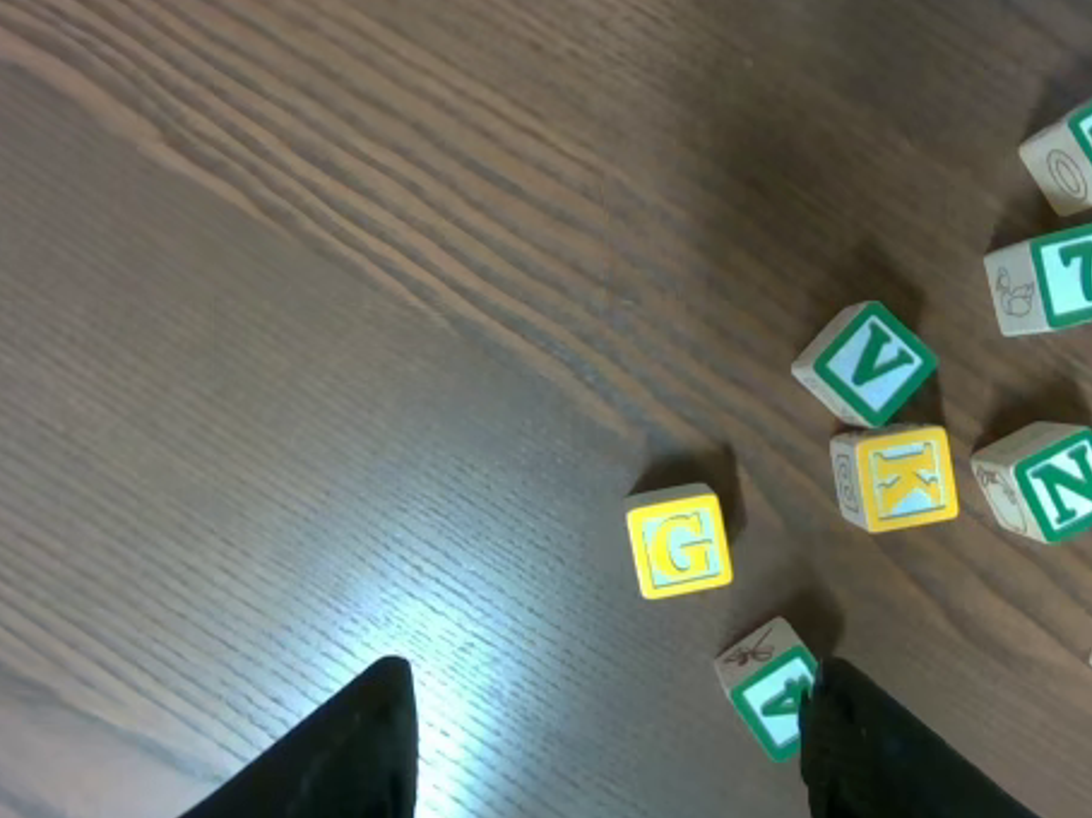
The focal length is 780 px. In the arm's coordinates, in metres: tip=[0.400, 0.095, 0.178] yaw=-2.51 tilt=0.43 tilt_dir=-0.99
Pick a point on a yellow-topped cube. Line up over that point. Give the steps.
Yellow-topped cube: at (677, 525)
Going straight down, the gripper lands at: (590, 508)
Offset right in the image ≈ 0.027 m
Offset up in the image ≈ -0.001 m
Image right, in the arm's axes = (cos(yaw), sin(yaw)) = (cos(-2.51), sin(-2.51)) = (-0.807, -0.590)
Image up, in the arm's axes = (-sin(yaw), cos(yaw)) = (0.590, -0.807)
Move = offset right · image right + offset up · image up = 0.027 · (-0.807, -0.590) + (-0.001) · (0.590, -0.807) = (-0.022, -0.015) m
New position = tip + move = (0.400, 0.095) + (-0.022, -0.015) = (0.378, 0.080) m
Distance to move = √((-0.022)² + (-0.015)²) = 0.027 m
Already lined up (within 0.02 m)? 0.027 ≥ 0.02, so no
